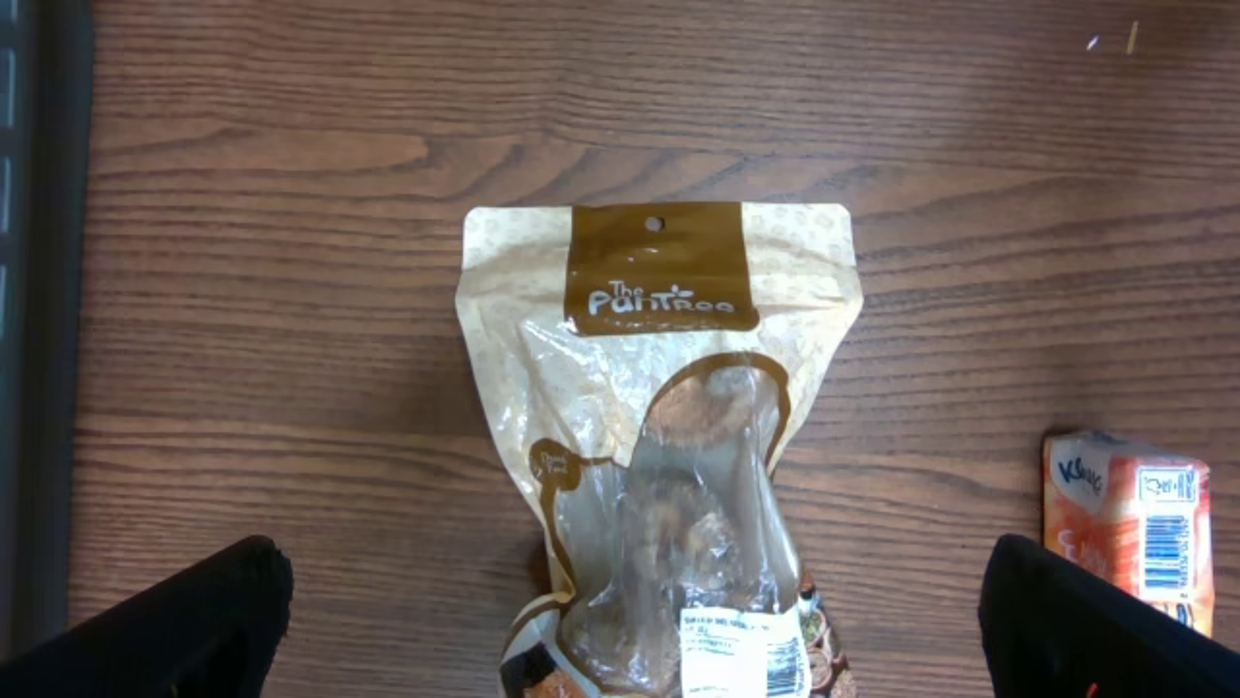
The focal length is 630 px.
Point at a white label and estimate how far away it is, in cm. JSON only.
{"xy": [743, 648], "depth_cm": 22.9}
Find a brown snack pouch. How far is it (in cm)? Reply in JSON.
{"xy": [661, 313], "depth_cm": 22.7}
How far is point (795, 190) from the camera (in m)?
0.259
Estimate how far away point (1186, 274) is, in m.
0.259
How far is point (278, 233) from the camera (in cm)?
25.9
